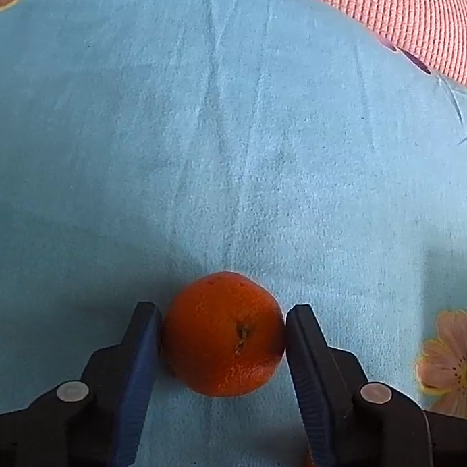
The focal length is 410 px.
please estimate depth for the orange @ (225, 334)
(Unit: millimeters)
109 millimeters

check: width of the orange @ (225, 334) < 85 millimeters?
yes

